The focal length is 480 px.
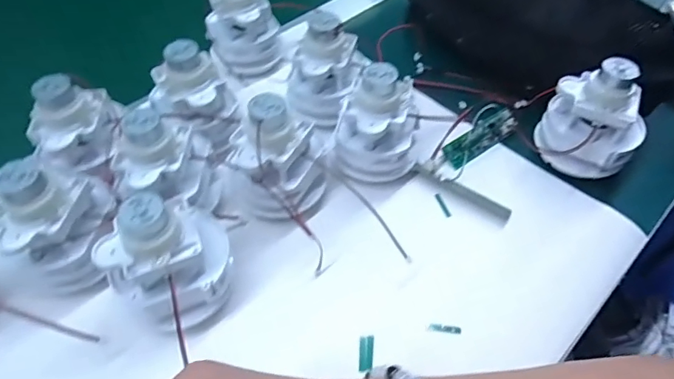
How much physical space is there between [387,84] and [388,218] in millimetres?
97

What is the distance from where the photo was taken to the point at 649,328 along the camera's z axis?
57.7 centimetres

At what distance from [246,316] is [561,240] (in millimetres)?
228

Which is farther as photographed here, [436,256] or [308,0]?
[308,0]

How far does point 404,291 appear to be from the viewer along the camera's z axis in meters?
0.318

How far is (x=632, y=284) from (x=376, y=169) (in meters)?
0.462

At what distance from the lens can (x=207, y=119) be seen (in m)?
0.365

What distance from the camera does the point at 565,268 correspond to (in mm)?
333

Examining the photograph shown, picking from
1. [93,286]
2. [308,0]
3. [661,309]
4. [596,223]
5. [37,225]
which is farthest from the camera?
[308,0]

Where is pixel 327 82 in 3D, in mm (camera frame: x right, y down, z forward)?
(-8, -86, 385)

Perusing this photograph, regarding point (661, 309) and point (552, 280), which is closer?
point (552, 280)

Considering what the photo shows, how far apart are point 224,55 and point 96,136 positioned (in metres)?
0.150

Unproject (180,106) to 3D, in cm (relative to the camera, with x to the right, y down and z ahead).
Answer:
(-11.4, -6.0, 34.7)

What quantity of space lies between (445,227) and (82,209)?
24.5 cm

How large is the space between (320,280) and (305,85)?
16.1 cm

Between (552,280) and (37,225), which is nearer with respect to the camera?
(37,225)

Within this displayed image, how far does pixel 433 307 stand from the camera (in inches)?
12.22

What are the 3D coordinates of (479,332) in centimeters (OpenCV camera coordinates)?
(9.0, 9.0, 30.1)

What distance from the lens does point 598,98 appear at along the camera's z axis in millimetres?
342

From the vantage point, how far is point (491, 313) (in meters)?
0.311

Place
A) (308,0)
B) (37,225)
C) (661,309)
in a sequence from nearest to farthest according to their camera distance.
(37,225) → (661,309) → (308,0)

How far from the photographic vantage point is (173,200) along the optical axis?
28.5cm

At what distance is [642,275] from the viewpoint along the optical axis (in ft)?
1.990
